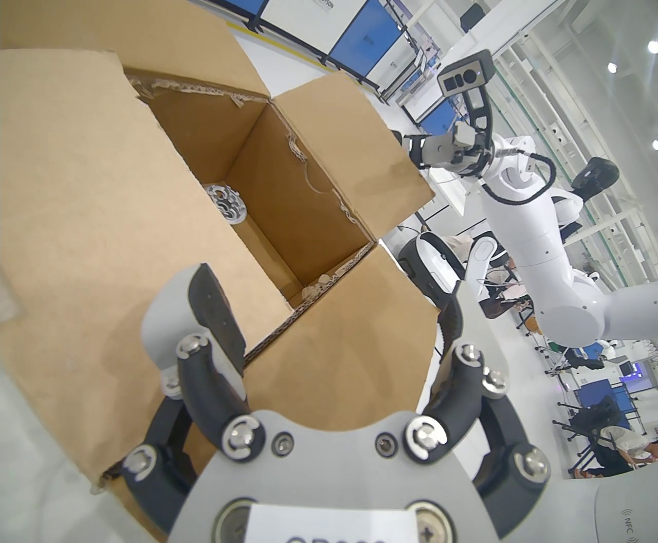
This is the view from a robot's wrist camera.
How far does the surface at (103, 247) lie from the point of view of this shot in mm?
113 millimetres
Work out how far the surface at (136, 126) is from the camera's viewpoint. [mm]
148 millimetres
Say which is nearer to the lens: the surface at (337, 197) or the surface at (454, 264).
the surface at (337, 197)
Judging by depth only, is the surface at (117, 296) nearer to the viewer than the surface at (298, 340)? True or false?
true
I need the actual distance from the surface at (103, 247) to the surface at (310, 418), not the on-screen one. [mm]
143 millimetres
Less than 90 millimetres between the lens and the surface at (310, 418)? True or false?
false
